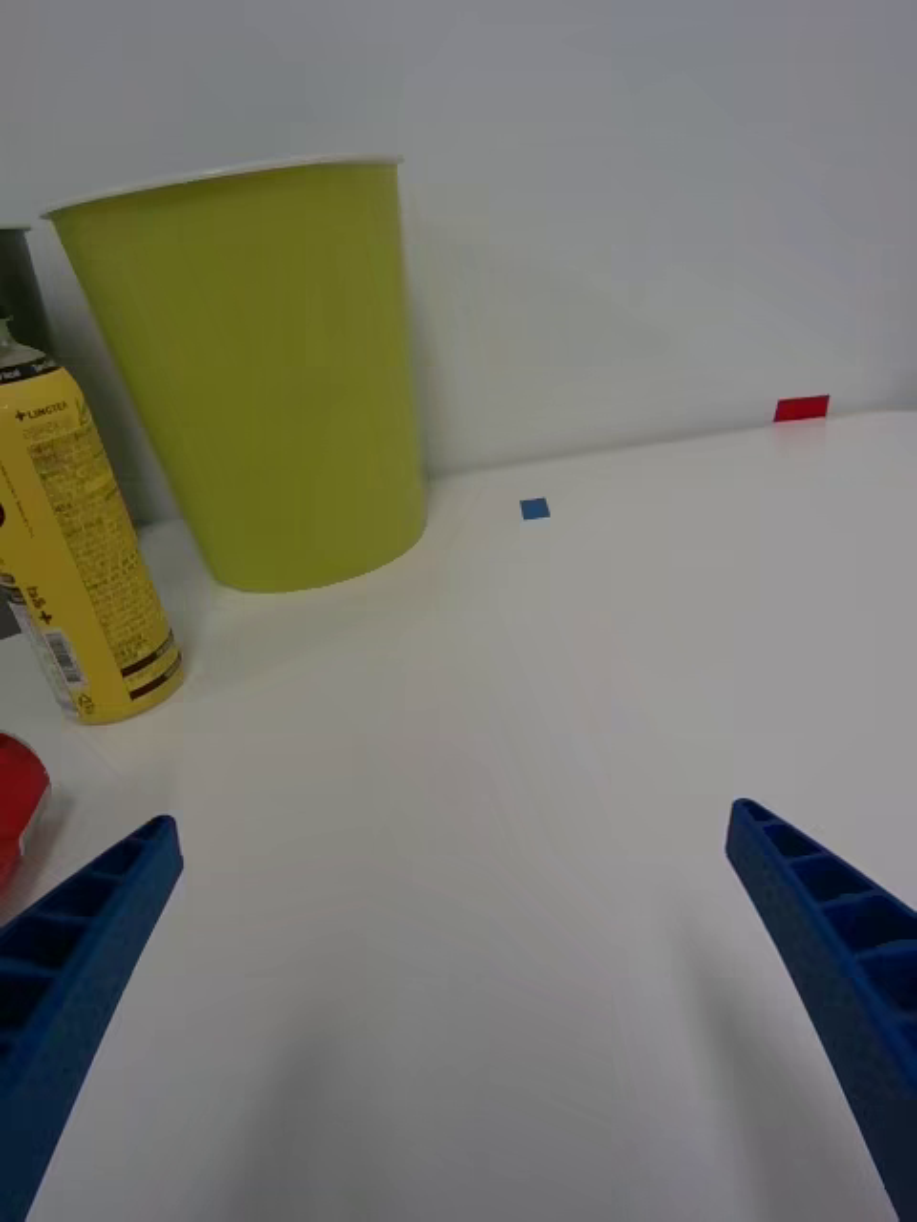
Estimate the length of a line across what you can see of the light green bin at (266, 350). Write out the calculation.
Real size ≈ 22.9 cm
Edges: (220, 172), (272, 589)
Apparent size = sqrt((272 - 220)^2 + (589 - 172)^2) = 420 px
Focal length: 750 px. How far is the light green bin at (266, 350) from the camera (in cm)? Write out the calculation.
Distance from the camera = focal length * real size / apparent size = 750 * 22.9 / 420 = 40.9 cm
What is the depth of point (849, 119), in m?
0.519
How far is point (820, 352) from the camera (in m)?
0.600
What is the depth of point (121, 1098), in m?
0.204
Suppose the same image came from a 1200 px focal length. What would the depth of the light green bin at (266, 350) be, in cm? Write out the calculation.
Distance from the camera = focal length * real size / apparent size = 1200 * 22.9 / 420 = 65.4 cm
